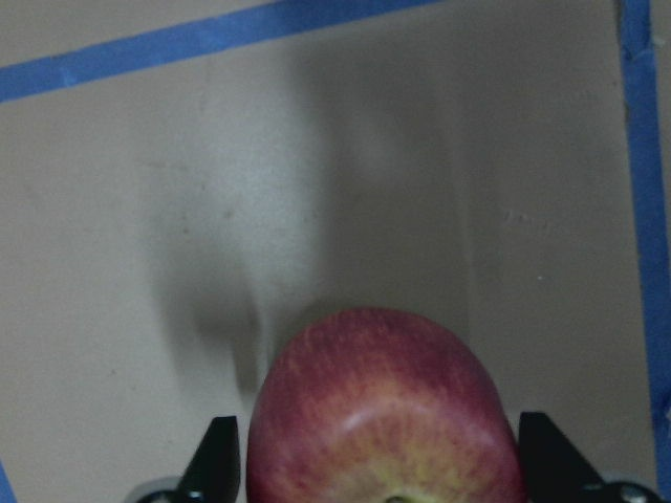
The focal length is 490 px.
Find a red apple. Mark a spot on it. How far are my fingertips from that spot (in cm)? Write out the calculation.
Where the fingertips would meet: at (376, 427), depth ≈ 16.0 cm
Red apple: at (379, 409), depth ≈ 12.1 cm
Ahead = object depth - fingertip depth = 12.1 - 16.0 = -3.9 cm
Right of the fingertips ≈ -0.2 cm
Down from the fingertips ≈ -1.9 cm
Straight-line distance = sqrt(ahead^2 + right^2 + down^2) = sqrt((-3.9)^2 + (-0.2)^2 + (-1.9)^2) = 4.3 cm
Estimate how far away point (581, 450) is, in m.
0.174
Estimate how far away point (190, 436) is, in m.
0.172
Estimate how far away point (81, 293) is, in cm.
16.1
